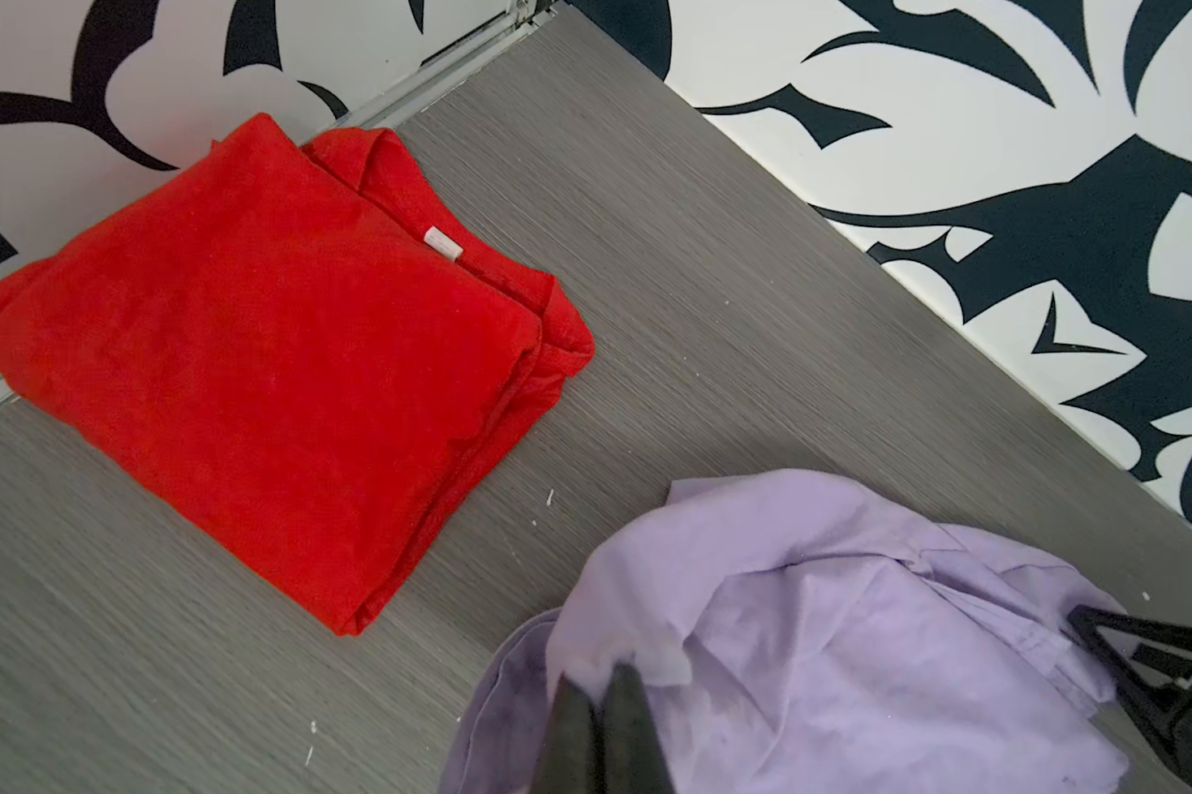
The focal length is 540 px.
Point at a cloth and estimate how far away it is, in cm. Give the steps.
Location: (306, 374)
Edges: (149, 489), (419, 168)
Apparent size = sqrt((419 - 149)**2 + (489 - 168)**2) = 419 px
Physical size ~ 24.4 cm
Distance from the camera = focal length * physical size / apparent size = 540 * 24.4 / 419 = 31.4 cm
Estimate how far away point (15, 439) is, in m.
0.264
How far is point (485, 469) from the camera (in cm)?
32.3
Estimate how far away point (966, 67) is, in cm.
42.5
